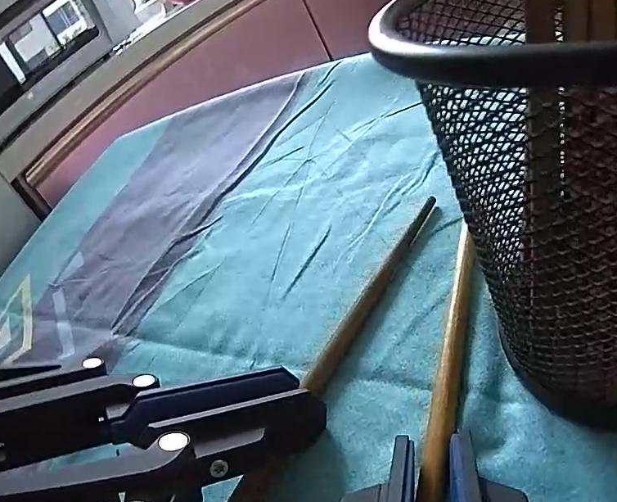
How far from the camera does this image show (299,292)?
0.637 ft

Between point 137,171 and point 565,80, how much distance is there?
41.1 centimetres

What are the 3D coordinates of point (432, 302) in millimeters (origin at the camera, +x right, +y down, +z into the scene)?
(40, 16, 158)

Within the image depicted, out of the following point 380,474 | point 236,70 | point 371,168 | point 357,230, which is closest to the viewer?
point 380,474

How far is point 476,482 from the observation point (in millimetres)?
86

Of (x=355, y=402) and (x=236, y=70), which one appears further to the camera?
(x=236, y=70)

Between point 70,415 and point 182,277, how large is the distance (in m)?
0.121

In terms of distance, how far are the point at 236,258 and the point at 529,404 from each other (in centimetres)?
15.4

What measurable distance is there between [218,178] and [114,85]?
1.823 ft

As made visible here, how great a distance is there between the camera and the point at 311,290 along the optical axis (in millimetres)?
192

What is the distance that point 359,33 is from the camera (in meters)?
1.226

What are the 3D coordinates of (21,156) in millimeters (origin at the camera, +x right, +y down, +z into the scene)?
(-424, -150, 640)

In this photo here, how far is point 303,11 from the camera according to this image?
1.060 metres

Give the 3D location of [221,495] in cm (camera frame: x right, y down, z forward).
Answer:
(-3.0, 7.4, 14.2)

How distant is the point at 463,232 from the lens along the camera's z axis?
17.2 cm

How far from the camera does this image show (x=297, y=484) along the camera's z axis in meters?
0.133

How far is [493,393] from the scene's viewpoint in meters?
0.123

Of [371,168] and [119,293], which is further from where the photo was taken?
[119,293]

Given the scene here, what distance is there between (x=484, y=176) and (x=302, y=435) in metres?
0.091

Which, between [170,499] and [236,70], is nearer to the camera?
[170,499]

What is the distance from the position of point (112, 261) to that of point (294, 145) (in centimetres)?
13.7

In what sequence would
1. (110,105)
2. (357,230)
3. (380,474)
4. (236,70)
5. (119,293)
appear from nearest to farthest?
(380,474), (357,230), (119,293), (110,105), (236,70)

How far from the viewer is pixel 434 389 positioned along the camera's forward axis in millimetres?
124
